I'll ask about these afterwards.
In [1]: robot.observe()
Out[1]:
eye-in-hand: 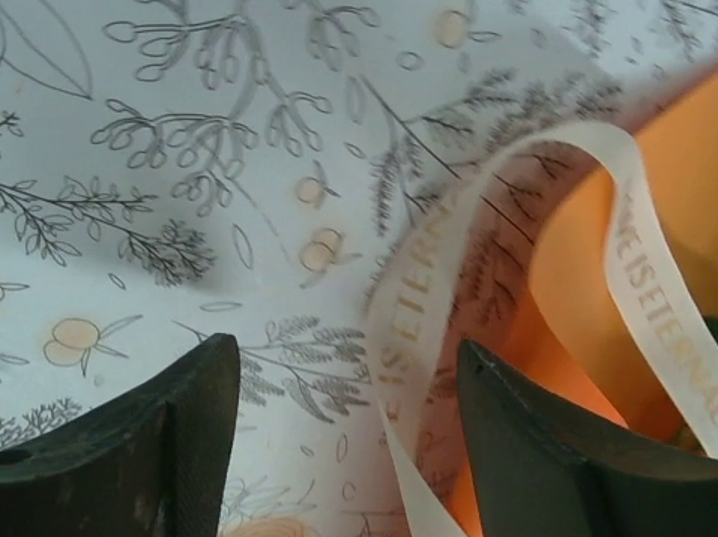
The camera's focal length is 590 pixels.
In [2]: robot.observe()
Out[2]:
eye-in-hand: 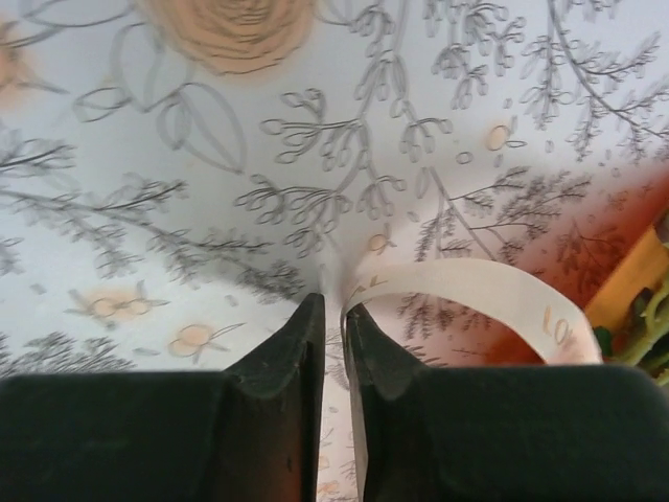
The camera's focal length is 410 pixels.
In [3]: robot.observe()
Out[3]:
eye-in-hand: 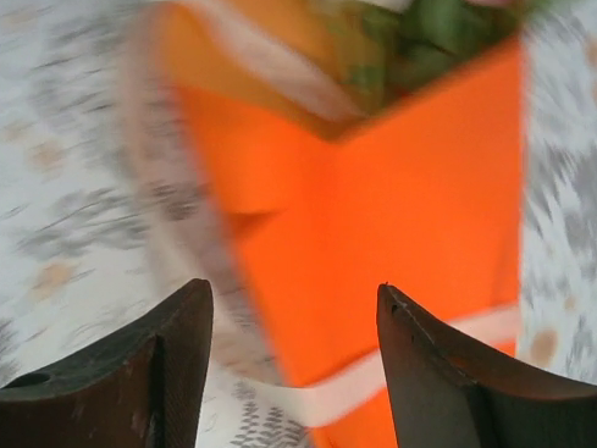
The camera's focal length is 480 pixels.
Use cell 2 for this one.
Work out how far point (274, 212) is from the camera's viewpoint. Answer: 12.3 centimetres.
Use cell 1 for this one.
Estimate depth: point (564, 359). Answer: 17.4 centimetres.
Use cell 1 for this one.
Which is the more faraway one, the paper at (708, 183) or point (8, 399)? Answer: The paper at (708, 183).
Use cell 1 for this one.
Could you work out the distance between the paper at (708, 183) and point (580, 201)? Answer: 7.7 centimetres.
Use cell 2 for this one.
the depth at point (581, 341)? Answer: 18.0 centimetres.
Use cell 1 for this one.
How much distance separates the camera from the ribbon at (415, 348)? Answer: 19.7 centimetres.
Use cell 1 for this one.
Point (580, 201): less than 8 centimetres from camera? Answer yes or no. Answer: No.
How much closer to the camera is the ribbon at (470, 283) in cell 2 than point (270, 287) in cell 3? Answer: 5.2 centimetres.
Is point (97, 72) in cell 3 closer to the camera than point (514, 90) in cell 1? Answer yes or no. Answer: No.
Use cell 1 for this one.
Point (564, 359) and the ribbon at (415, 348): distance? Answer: 4.8 centimetres.
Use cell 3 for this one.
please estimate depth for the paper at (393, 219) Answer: 29.6 centimetres.
